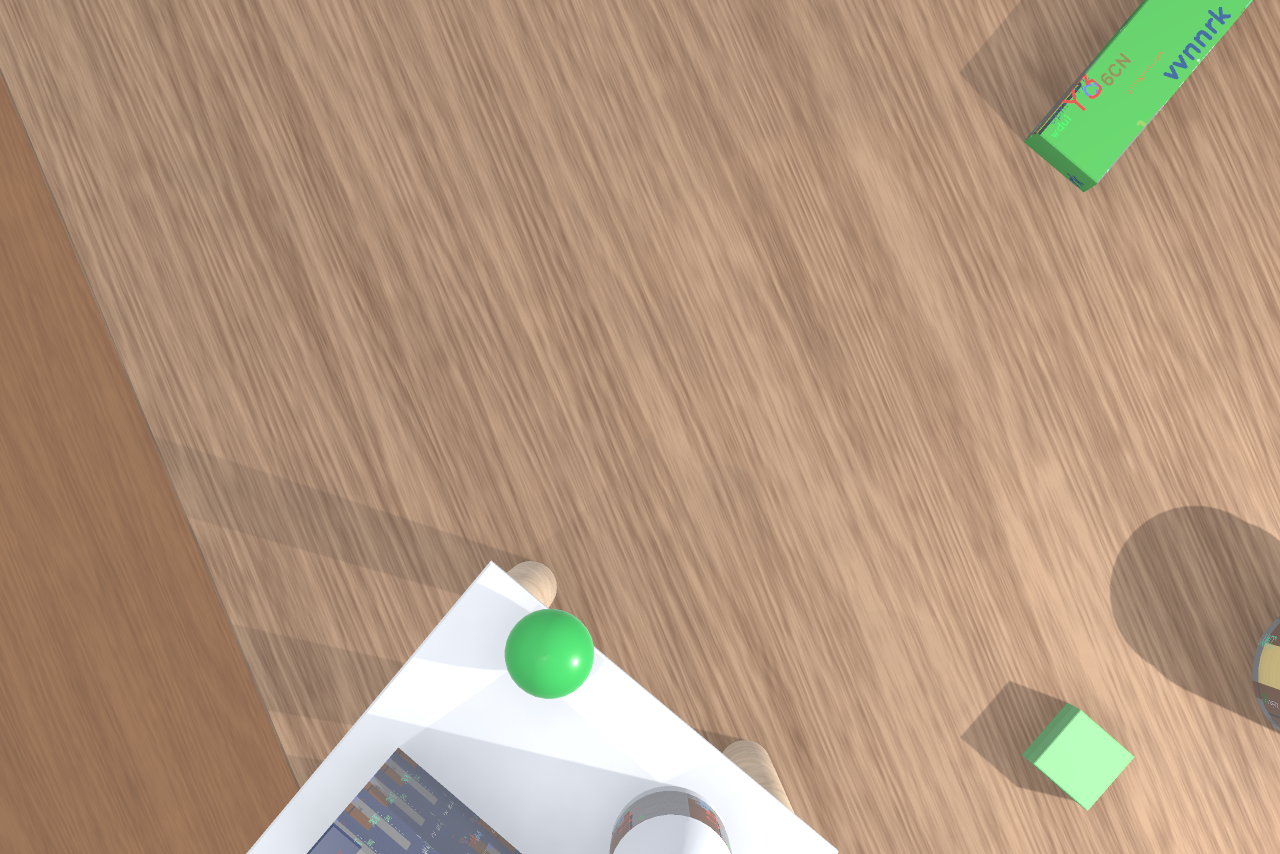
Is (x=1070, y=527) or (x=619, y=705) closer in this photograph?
(x=619, y=705)

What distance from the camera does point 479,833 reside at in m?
0.94

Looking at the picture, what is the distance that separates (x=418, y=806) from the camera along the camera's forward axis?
894 mm

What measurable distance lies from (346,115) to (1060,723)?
1.697 feet

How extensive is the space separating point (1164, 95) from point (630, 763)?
50.3 centimetres

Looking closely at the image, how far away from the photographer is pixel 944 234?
126.8 cm

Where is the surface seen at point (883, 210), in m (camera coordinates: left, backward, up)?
(-0.136, -1.269, 0.121)

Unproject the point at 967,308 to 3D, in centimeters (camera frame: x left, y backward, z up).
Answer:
(-18.2, -126.8, 6.6)

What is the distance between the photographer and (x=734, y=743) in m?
1.26

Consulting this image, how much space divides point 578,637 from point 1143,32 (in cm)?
51.1

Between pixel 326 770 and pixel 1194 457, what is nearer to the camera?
pixel 326 770

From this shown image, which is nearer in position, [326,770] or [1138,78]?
[326,770]

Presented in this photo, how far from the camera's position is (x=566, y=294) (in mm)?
1268

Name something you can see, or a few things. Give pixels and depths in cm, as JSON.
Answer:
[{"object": "ball", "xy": [549, 653], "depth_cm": 93.5}]

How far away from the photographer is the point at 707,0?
127.1 centimetres

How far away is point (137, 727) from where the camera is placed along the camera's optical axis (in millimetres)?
2109

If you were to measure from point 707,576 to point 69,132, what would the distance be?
17.06 inches

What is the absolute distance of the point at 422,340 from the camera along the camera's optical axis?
1267mm
